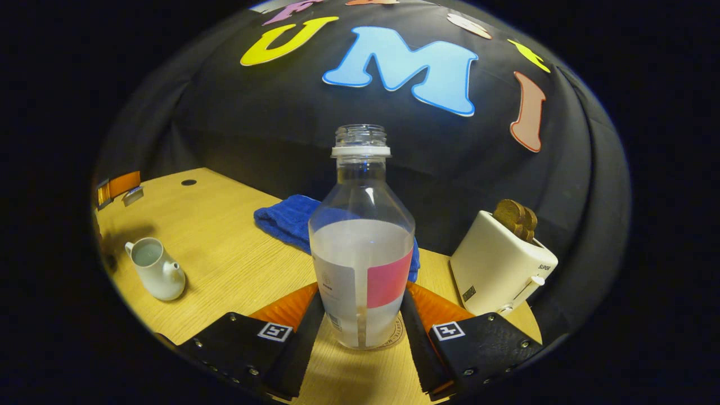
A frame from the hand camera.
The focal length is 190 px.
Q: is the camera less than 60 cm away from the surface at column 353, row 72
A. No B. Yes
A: B
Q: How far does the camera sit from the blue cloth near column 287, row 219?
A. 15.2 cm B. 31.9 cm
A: B
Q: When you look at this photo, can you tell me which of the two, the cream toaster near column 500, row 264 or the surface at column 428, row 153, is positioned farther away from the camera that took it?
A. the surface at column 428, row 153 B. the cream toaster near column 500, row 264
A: A
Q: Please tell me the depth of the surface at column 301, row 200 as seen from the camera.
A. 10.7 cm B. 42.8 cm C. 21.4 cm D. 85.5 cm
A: B
